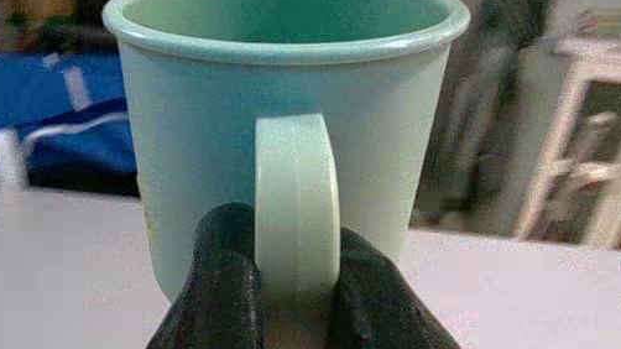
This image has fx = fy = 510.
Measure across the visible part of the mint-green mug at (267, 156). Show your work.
Real span ~ 7.6 cm
Edges: (129, 115), (413, 200)
Span in the image = sqrt((413 - 129)**2 + (200 - 115)**2) = 296 px
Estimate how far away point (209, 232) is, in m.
0.085
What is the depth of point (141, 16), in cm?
13.9
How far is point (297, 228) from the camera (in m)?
0.073
